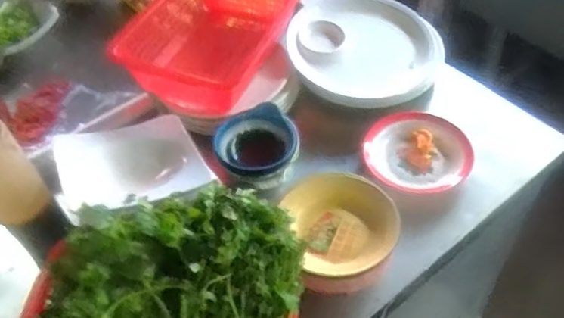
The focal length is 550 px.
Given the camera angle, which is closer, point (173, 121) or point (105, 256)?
point (105, 256)

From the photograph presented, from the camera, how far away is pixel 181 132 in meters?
0.776

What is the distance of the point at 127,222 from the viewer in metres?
0.607

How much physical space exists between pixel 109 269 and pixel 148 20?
0.513 metres

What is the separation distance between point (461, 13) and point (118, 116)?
4.642ft

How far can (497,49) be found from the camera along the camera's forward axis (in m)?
1.881

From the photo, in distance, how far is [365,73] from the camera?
933 mm

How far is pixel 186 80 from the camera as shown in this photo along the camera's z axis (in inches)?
33.88

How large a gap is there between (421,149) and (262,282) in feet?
1.182

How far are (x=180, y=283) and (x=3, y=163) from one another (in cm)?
25.1

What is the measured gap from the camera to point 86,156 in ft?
2.434

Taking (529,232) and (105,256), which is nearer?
(105,256)

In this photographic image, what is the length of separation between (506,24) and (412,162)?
1.230m

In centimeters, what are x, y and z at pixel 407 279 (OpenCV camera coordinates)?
(16.1, 15.4, 70.5)

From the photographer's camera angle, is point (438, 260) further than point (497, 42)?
No

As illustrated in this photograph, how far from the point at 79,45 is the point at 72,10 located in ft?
0.244

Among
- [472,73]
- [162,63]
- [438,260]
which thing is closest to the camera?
[438,260]

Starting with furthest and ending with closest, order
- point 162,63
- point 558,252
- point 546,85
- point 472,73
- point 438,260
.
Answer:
point 472,73 > point 546,85 > point 558,252 > point 162,63 > point 438,260

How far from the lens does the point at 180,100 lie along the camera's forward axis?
2.856 feet

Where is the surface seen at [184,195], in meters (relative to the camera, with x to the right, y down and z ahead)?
(-0.117, 0.044, 0.664)

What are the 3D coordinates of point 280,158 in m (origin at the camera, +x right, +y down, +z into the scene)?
(-0.002, -0.001, 0.790)

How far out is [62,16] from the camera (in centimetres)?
116.2

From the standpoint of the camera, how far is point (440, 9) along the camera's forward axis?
2021mm
